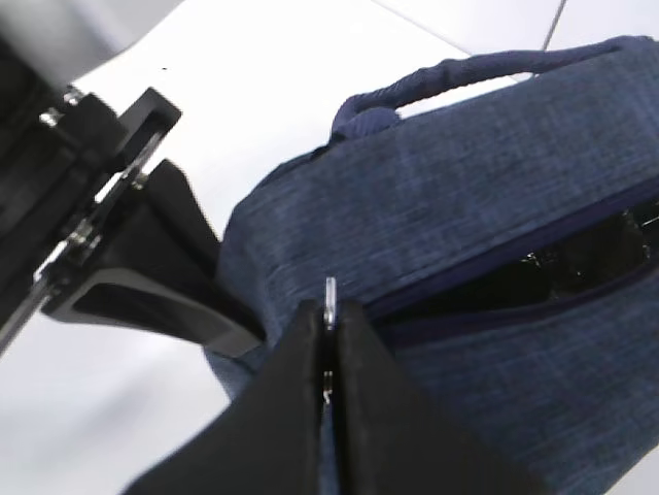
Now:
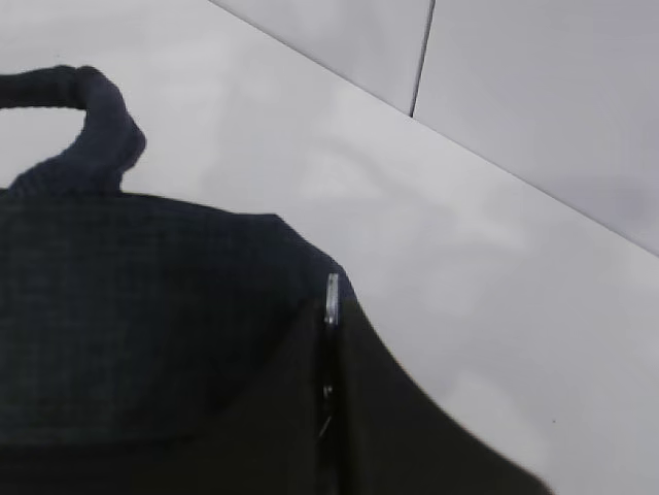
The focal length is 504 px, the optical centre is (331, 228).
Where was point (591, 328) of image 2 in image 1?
out of view
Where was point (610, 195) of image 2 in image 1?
out of view
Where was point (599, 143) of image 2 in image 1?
out of view
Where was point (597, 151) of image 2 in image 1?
out of view
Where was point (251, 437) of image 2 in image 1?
on the gripper
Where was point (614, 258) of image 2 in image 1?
out of view
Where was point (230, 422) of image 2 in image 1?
on the gripper
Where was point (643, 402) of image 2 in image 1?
out of view
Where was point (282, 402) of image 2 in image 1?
on the gripper
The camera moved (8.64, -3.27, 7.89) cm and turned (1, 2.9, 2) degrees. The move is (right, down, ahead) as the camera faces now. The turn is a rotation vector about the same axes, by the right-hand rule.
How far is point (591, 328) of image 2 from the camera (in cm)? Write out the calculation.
In image 1: out of view, so can't triangulate
Depth by eye ≈ 31.9 cm
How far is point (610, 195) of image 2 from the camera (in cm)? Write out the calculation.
In image 1: out of view, so can't triangulate
Depth by eye ≈ 35.3 cm
